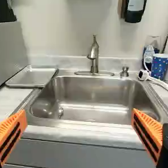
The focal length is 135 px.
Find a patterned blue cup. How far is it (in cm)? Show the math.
Pixel: (160, 65)
Edge pixels: (156, 78), (162, 53)
Span in pixels = sqrt((162 - 156)^2 + (78 - 53)^2) = 26 px
Physical span ≈ 13.9 cm
Distance = focal length * physical span / span in pixels = 135 * 13.9 / 26 = 72.2 cm
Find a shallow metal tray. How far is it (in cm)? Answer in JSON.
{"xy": [31, 76], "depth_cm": 83.5}
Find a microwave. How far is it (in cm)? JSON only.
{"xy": [0, 51], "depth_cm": 67.6}
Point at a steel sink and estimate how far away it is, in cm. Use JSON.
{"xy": [95, 96], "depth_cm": 87.8}
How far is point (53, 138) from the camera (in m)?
0.453
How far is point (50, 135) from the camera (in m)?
0.450
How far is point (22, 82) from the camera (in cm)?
75.0
